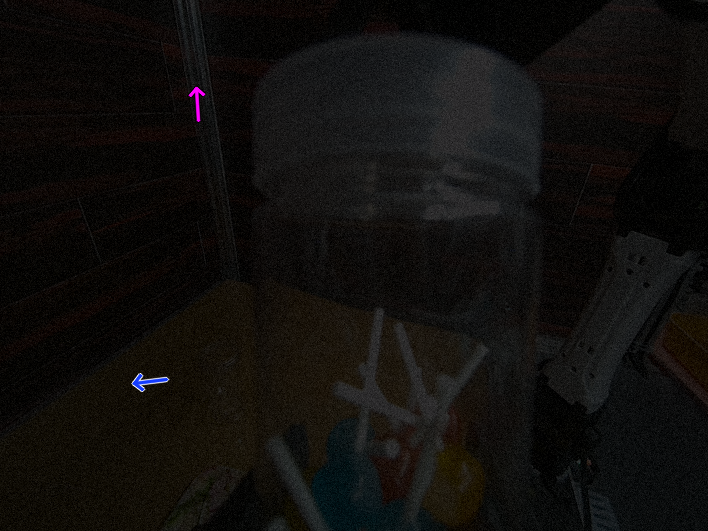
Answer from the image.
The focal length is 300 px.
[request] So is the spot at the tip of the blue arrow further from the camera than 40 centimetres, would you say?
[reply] yes
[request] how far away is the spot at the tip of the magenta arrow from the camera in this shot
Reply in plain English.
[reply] Measured from the camera, the spot at the tip of the magenta arrow is 69.3 centimetres away.
